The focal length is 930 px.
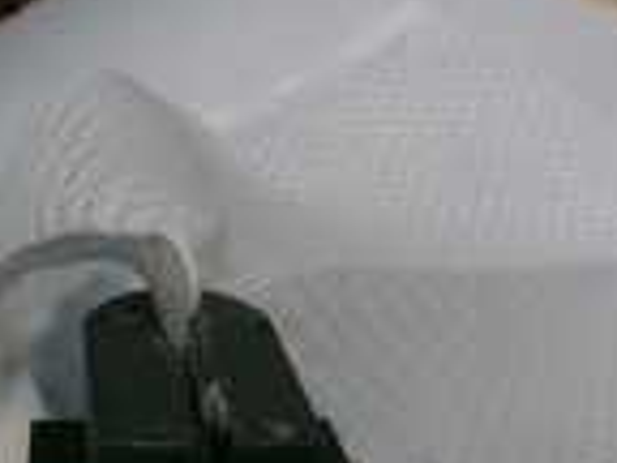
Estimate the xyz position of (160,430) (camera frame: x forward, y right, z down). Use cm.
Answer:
(8.0, -1.3, 1.7)

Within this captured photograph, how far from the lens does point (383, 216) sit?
319mm

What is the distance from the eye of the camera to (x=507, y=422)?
0.878ft

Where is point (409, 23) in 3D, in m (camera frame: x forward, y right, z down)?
(0.385, 0.036, -0.079)

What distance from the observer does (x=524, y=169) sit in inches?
13.25

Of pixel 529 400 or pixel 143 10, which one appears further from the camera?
pixel 143 10

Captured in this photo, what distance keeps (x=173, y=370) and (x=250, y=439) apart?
17mm

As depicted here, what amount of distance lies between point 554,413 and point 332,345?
63 millimetres

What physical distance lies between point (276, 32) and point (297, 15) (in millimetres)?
13

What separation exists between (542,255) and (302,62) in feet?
0.387

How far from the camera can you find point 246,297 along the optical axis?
10.99 inches

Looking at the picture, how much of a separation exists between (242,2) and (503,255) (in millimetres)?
156

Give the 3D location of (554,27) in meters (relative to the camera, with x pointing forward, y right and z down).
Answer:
(0.388, 0.089, -0.075)

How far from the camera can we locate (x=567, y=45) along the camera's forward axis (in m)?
0.382

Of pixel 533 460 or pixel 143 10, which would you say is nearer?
pixel 533 460

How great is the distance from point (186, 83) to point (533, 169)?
0.415ft

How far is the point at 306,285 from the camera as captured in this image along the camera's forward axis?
28.8 cm

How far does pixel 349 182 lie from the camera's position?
328 millimetres

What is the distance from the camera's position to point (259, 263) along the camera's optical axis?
0.291 m

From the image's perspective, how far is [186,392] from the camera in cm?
9.3
